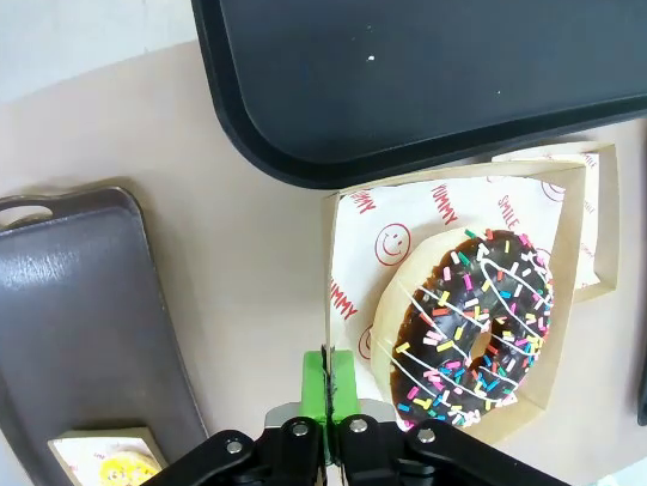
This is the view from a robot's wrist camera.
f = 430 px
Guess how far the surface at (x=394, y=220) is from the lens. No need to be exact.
14 cm
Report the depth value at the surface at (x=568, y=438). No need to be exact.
43 cm
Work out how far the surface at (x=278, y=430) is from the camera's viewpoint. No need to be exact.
10 cm
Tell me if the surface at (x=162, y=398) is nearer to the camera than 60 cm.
yes
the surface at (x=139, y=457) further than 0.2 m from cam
yes
